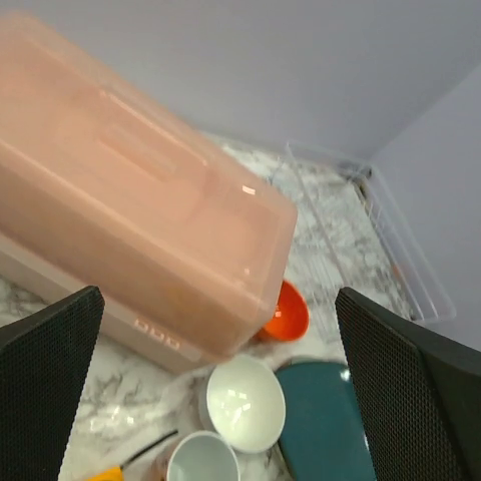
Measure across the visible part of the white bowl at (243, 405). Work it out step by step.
Actual size ≈ 11.3 cm
Opposite edges: (209, 377), (281, 430)
Size in pixels = √((281 - 209)² + (430 - 377)²) = 89 px
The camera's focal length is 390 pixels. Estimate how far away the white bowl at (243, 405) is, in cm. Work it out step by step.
Depth = focal length × actual size / size in pixels = 390 × 11.3 / 89 = 49.5 cm
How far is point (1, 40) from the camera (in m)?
0.38
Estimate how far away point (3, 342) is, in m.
0.09
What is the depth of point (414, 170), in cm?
97.9
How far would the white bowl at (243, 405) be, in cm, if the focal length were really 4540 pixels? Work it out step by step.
Depth = focal length × actual size / size in pixels = 4540 × 11.3 / 89 = 576.4 cm
